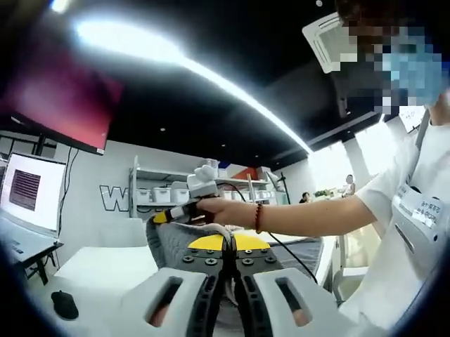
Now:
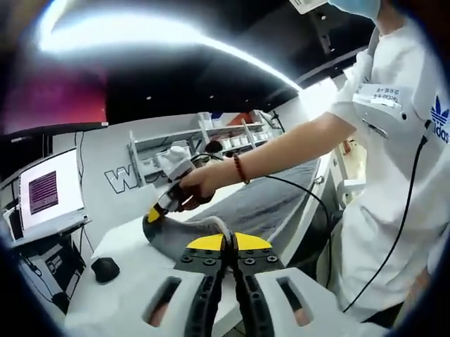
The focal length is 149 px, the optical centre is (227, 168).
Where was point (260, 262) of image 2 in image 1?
on the gripper
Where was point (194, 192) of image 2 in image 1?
moved
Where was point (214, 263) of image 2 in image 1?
on the gripper
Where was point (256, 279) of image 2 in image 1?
on the gripper
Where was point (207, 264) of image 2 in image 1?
on the gripper
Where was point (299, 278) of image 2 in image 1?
on the gripper
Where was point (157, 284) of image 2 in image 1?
on the gripper
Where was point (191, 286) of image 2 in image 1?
on the gripper
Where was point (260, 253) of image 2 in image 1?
on the gripper
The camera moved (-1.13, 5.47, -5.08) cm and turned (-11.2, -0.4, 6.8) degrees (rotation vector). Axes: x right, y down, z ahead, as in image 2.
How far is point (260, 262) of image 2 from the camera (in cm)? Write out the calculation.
Same point in image 1: it moves with the camera, so can't triangulate
Depth ≈ 6.8 cm
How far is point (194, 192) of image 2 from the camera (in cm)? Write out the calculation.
Same point in image 1: it moved, so can't triangulate
Depth ≈ 33.3 cm
